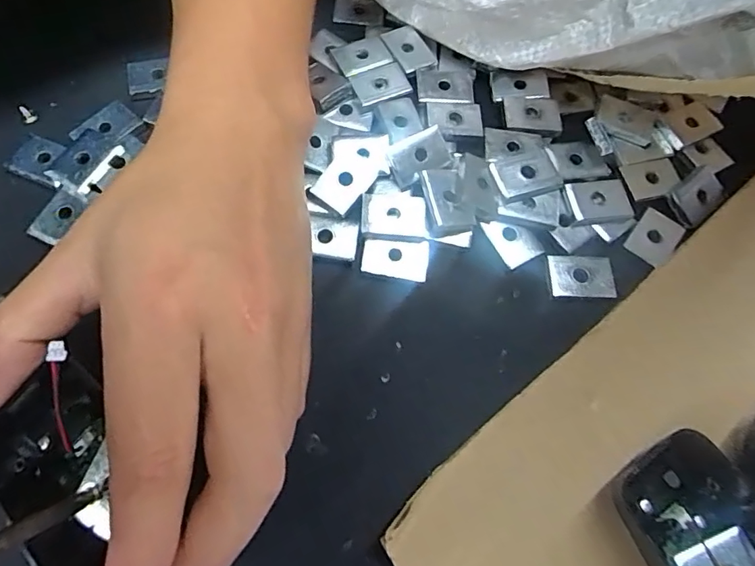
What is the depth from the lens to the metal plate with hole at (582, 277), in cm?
22.1
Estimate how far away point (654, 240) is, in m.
0.228
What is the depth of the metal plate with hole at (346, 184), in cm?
22.6
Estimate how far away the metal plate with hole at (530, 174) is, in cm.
23.2
